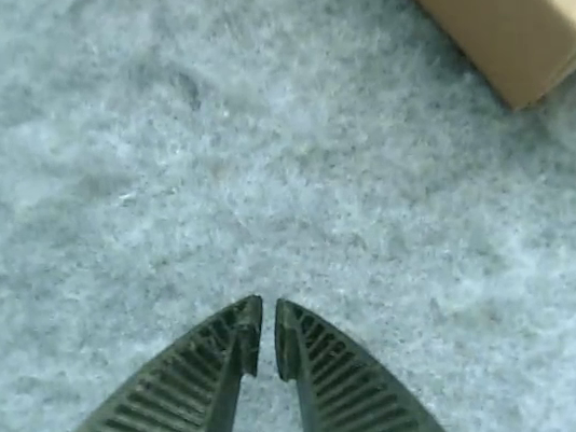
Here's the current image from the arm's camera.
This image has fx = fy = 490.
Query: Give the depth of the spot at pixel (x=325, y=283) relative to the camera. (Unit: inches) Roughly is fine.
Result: 5 inches
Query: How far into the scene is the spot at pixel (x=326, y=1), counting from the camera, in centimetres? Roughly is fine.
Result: 15 centimetres
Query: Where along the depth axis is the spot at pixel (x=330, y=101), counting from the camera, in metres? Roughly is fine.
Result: 0.15 metres
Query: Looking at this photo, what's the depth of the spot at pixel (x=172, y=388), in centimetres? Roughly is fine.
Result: 9 centimetres
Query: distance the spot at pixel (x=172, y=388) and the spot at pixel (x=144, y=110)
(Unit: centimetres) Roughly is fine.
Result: 9 centimetres
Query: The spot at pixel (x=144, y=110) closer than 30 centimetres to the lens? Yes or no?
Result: Yes
